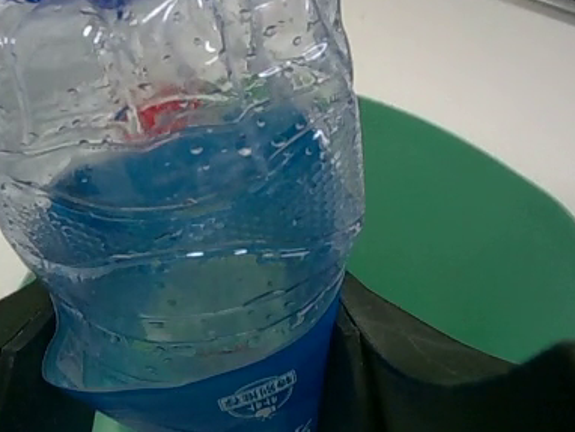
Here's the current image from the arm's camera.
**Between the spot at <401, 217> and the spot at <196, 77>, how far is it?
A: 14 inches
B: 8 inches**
B

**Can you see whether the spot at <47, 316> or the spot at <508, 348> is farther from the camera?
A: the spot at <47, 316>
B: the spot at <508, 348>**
B

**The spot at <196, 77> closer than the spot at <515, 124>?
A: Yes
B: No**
A

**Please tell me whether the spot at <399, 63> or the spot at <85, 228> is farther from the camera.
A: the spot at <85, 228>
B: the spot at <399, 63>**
B

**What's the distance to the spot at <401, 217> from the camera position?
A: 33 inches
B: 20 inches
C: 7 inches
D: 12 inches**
D

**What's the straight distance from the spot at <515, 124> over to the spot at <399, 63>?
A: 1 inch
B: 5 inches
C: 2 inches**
B

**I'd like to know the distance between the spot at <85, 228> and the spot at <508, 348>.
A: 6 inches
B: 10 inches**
B

